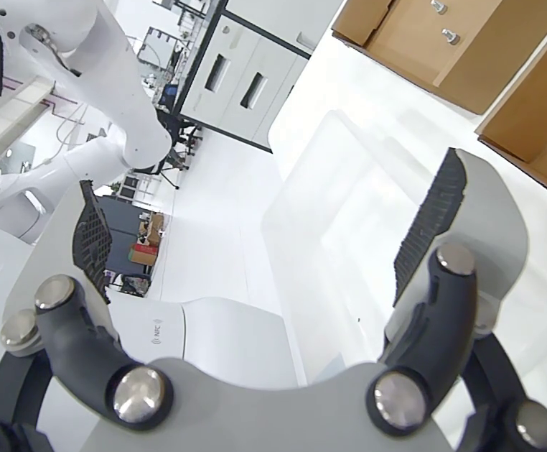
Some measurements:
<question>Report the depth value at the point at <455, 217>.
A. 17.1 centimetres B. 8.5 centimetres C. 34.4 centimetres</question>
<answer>B</answer>
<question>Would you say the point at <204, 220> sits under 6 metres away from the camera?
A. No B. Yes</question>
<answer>B</answer>
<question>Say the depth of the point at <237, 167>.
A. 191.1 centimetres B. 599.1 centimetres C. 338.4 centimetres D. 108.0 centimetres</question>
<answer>C</answer>
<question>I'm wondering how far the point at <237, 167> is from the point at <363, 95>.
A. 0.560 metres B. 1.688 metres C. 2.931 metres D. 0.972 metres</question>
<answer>C</answer>
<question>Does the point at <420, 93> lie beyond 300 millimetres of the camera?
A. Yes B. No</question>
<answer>A</answer>
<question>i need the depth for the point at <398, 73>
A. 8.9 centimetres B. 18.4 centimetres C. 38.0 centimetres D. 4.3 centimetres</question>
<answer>C</answer>
